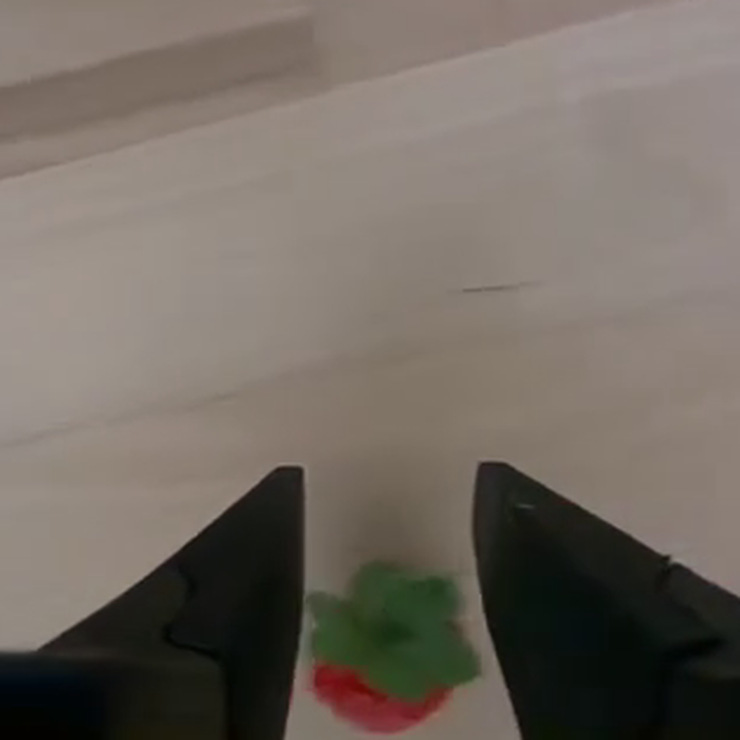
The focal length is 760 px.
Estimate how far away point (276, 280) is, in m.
0.130
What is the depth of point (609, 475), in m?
0.127
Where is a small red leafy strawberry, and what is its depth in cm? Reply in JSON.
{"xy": [395, 656], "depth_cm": 12.2}
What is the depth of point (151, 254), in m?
0.132
